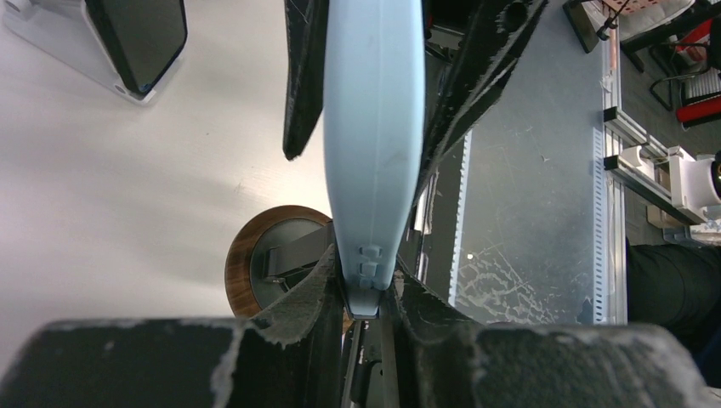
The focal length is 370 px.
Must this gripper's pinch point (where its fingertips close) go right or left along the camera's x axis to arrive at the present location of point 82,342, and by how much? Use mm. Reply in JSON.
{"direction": "left", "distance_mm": 24}

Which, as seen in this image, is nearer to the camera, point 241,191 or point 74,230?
point 74,230

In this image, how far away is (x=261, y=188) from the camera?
358 mm

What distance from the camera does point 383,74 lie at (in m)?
0.064

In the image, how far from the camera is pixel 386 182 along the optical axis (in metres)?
0.072

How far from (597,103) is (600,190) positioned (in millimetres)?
193

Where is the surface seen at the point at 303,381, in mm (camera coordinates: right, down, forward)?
(-9, 26, 54)

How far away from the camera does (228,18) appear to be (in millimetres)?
366

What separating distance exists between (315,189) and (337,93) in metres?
0.329

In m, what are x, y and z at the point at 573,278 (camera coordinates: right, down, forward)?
(0.351, 0.124, 0.618)

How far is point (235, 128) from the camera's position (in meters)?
0.353

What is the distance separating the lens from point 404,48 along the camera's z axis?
0.207 feet

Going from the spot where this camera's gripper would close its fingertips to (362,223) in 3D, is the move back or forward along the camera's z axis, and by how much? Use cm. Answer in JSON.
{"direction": "back", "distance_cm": 6.8}

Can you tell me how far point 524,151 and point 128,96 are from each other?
542 millimetres

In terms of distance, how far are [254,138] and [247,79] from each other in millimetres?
62

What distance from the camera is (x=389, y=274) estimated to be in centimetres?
10.0

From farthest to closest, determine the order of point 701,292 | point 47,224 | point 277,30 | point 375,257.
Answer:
1. point 701,292
2. point 277,30
3. point 47,224
4. point 375,257

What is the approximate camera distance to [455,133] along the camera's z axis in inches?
6.88

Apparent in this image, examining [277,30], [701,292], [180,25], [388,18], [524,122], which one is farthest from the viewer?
[701,292]

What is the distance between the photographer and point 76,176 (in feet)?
0.925

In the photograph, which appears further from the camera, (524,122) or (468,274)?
(524,122)

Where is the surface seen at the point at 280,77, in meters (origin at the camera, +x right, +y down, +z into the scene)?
(-0.091, -0.135, 0.387)

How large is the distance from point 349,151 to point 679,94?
4513 millimetres

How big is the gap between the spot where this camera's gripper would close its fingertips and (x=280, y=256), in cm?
7.0

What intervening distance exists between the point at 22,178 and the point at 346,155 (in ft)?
1.034

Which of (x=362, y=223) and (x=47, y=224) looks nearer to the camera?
(x=362, y=223)

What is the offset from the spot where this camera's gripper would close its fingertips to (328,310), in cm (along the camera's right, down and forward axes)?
(-0.7, 0.6, -6.4)
